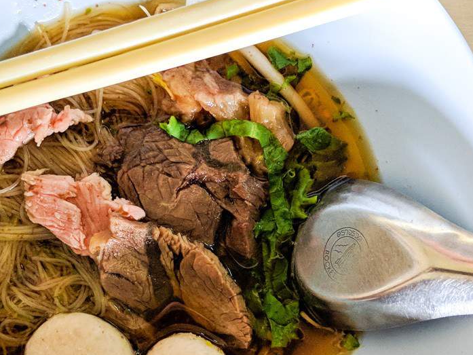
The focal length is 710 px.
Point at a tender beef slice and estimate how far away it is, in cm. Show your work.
Pixel: (192, 187)
Edges: (118, 143), (255, 222)
Size in pixels = √((255 − 118)² + (222 − 143)²) = 158 px
Actual size ≈ 4.6 cm
Depth = focal length × actual size / size in pixels = 710 × 4.6 / 158 = 20.7 cm
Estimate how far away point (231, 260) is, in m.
0.21
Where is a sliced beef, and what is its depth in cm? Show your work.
Pixel: (138, 254)
Edges: (22, 176), (250, 329)
Size in pixels = √((250 − 22)² + (329 − 176)²) = 275 px
Actual size ≈ 8.0 cm
Depth = focal length × actual size / size in pixels = 710 × 8.0 / 275 = 20.7 cm
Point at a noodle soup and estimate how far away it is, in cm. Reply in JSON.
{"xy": [63, 276], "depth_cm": 21.8}
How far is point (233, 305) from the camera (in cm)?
20.2
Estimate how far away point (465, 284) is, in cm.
16.1
